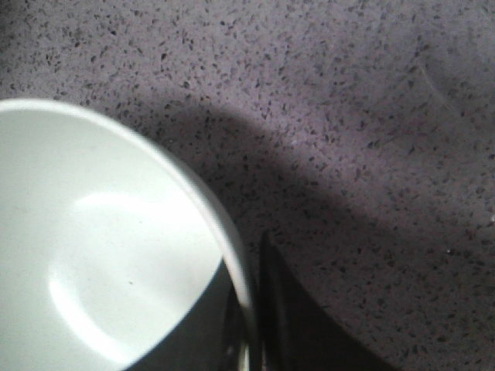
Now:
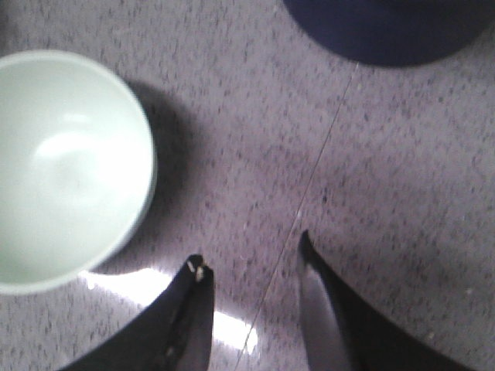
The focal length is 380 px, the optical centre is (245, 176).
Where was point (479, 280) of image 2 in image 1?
out of view
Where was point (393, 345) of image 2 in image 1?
on the gripper
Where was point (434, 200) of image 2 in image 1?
out of view
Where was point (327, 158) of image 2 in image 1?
out of view
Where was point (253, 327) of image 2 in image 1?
out of view
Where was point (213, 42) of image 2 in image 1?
[349, 45]
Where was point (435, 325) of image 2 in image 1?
out of view
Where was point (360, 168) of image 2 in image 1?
out of view
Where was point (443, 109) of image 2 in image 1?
out of view
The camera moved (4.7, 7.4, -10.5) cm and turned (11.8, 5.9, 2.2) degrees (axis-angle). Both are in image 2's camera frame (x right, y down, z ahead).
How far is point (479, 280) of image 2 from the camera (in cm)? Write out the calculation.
Same point in image 1: out of view, so can't triangulate
Depth by eye ~ 22.9 cm
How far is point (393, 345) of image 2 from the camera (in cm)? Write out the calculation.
Same point in image 1: it moves with the camera, so can't triangulate
Depth by eye ~ 6.7 cm
